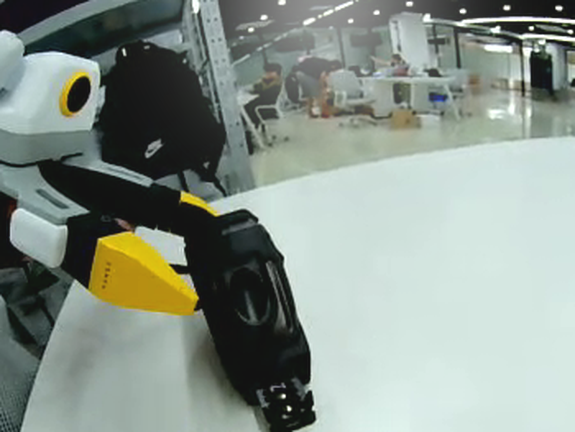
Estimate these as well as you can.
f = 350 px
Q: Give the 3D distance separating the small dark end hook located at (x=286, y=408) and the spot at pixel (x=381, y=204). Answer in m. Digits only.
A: 0.291
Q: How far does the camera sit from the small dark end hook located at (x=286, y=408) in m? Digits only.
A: 0.153
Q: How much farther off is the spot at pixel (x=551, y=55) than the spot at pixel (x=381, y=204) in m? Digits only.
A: 3.652
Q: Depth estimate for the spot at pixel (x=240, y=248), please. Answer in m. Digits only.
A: 0.182
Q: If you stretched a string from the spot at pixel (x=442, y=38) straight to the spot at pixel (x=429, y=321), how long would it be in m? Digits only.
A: 6.038
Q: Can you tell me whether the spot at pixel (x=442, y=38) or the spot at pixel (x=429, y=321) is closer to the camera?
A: spot at pixel (x=429, y=321)
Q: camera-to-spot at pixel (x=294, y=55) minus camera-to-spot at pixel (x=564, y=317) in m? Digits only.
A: 5.275
